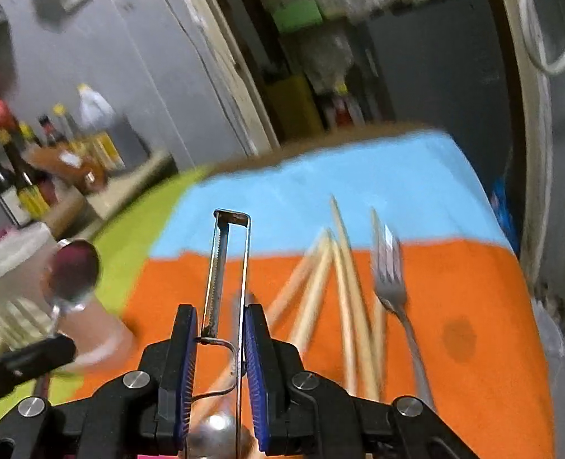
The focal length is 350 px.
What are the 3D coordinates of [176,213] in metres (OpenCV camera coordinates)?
(-0.136, -0.021, 0.427)

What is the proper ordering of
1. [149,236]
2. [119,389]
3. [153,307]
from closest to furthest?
[119,389], [153,307], [149,236]

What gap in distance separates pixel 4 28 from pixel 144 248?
2.933 ft

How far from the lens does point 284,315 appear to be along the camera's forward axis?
0.817ft

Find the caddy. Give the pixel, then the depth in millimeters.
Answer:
(5, 286), 192 millimeters

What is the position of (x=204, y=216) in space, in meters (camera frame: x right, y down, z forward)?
(-0.091, -0.015, 0.394)

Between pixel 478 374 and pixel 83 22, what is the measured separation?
95.1 cm

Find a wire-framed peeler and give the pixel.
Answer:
(230, 264)

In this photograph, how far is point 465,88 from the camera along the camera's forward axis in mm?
957

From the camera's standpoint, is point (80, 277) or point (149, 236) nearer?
point (80, 277)

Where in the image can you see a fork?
(388, 278)

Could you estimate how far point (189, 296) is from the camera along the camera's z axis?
0.978 feet

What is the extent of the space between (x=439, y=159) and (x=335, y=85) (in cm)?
167.1

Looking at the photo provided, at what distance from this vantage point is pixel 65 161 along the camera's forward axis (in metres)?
0.690

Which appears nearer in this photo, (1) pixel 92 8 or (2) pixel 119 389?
(2) pixel 119 389

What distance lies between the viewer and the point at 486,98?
96.6cm

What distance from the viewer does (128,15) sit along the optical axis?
0.622m

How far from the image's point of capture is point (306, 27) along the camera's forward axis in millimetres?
1662

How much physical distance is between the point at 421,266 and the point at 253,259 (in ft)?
0.492

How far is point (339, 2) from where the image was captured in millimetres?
1598
